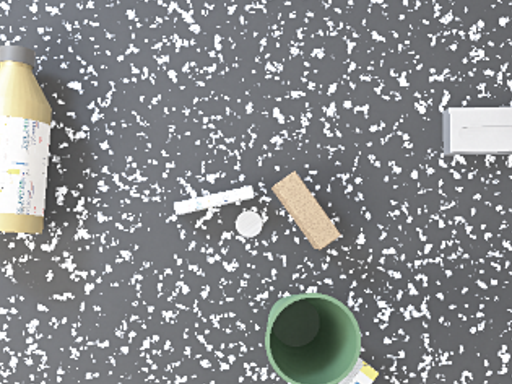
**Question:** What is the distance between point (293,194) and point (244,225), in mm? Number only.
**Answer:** 58

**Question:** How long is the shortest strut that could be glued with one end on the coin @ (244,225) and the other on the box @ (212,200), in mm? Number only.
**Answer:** 10

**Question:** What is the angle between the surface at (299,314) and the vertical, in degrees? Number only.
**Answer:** 90

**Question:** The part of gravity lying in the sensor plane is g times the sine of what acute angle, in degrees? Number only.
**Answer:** 5

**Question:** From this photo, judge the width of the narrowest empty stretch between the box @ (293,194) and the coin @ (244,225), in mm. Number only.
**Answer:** 23

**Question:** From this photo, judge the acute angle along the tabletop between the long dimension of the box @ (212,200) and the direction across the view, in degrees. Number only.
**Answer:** 13

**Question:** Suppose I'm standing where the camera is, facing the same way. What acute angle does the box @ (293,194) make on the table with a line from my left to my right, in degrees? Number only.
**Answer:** 54

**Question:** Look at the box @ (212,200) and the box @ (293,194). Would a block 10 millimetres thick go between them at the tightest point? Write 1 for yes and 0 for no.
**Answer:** 1

